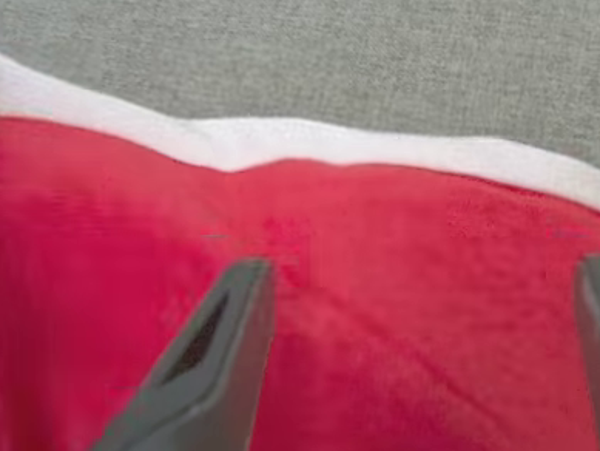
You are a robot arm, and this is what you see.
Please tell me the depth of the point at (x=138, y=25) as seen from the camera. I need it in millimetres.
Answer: 208 mm
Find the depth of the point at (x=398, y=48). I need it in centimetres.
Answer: 18.5 cm
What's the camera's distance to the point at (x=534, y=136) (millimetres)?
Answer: 166 mm
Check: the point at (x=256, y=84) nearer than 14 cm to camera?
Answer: no
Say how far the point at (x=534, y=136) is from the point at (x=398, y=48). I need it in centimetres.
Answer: 4.1 cm
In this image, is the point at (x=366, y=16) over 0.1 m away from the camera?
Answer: yes
